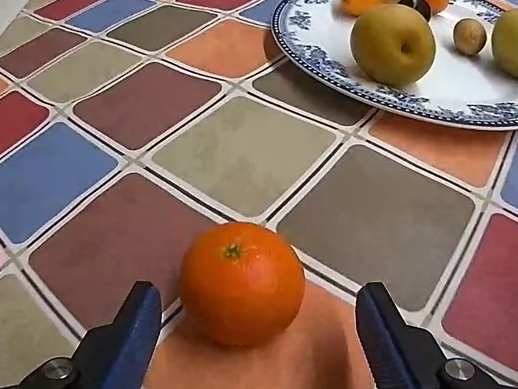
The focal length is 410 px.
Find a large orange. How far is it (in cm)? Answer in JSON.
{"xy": [242, 275], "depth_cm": 11.6}
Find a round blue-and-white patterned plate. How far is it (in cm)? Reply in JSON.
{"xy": [461, 92], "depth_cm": 21.9}
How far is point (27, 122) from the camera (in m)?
0.22
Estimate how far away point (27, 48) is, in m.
0.30
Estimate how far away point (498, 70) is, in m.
0.24
